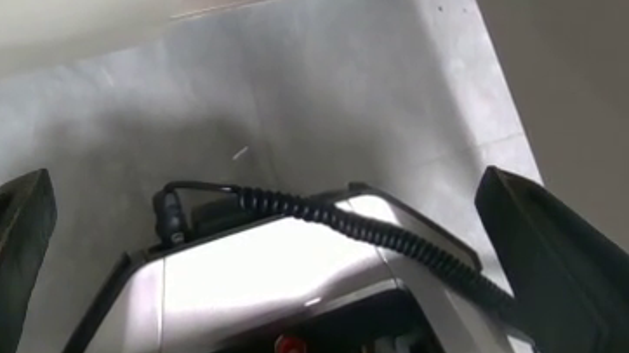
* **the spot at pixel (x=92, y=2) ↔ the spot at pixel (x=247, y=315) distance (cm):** 28.8
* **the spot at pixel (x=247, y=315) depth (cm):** 49.0
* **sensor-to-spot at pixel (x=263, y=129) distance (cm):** 73.7
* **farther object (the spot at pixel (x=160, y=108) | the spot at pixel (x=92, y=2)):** spot at pixel (x=160, y=108)
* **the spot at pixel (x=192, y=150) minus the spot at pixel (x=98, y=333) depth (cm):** 25.7
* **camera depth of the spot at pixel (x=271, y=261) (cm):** 49.4
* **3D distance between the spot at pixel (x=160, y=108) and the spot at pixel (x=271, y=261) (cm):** 29.0
